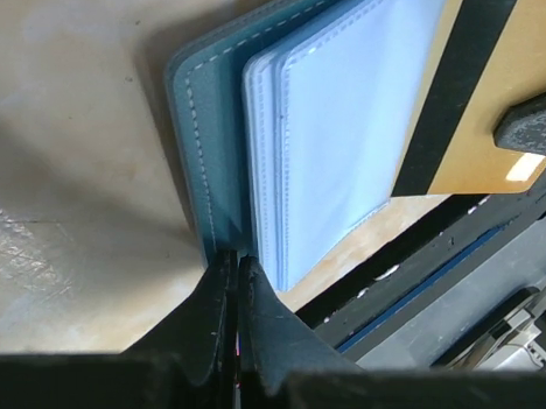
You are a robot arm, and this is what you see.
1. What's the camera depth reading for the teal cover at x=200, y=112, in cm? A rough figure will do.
I'd say 10 cm.
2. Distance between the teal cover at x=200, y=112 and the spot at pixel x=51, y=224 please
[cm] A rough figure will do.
Straight line: 4 cm.
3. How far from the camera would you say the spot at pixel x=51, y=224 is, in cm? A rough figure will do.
It's about 10 cm away.
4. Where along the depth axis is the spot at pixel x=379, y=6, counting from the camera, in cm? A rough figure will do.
10 cm, roughly.
